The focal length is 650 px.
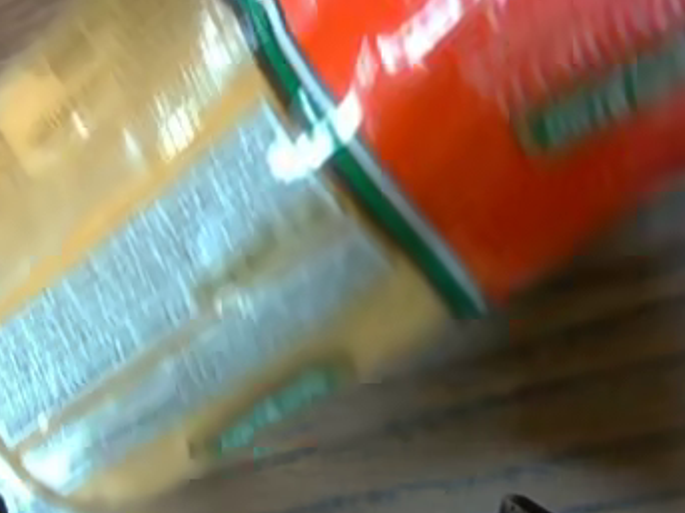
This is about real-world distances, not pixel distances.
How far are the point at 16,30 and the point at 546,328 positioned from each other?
124 millimetres

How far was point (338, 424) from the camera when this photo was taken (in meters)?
0.124

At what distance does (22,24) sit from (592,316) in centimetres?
12.7

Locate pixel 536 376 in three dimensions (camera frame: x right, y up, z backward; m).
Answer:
(0.032, -0.021, -0.115)

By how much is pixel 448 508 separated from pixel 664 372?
4.3 cm

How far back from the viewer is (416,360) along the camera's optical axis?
0.392ft

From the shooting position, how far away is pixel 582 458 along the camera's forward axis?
114mm

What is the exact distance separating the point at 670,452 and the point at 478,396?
0.030 meters

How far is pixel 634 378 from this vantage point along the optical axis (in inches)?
4.40

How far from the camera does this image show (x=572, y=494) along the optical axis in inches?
4.52

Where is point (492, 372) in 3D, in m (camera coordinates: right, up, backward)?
(0.026, -0.020, -0.117)

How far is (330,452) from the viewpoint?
0.408 ft

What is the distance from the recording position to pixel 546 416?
115 millimetres

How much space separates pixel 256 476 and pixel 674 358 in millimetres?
77

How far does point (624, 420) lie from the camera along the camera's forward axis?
0.112 metres

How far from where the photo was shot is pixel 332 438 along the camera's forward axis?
0.124 metres

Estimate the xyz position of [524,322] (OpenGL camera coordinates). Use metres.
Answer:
(0.030, -0.011, -0.115)
